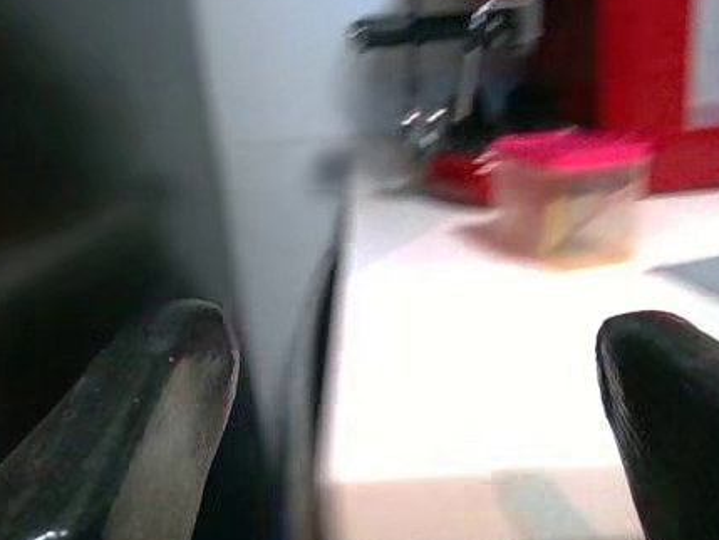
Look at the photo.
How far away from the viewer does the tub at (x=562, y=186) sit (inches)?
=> Maybe 14.8 inches.
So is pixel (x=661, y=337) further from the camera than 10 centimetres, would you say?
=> No
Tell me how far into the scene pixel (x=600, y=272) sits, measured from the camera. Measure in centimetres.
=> Depth: 38.8 centimetres.
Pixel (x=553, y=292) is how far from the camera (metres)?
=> Roughly 0.364 metres.
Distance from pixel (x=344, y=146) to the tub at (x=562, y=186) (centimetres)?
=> My estimate is 44.7 centimetres.
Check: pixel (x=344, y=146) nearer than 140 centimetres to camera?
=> Yes
